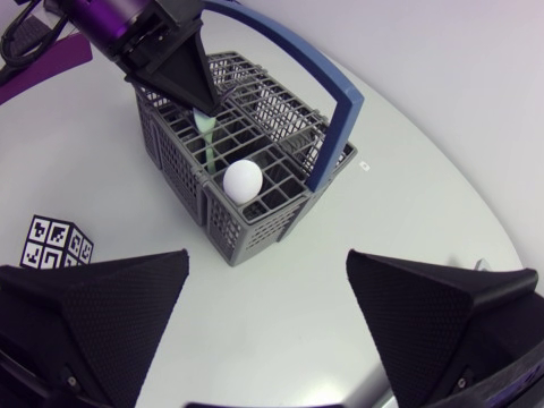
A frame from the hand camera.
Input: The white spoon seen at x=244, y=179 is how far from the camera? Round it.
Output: Its depth is about 17 centimetres.
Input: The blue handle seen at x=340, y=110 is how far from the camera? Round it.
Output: Its depth is about 15 centimetres.
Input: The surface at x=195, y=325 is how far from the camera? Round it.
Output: Its depth is about 24 centimetres.
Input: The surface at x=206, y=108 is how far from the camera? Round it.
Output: Its depth is about 20 centimetres.
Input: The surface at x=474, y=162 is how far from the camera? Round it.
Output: Its depth is about 48 centimetres.
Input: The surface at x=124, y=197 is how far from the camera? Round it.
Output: Its depth is about 29 centimetres.
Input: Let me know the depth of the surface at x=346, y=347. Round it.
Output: About 26 centimetres from the camera.
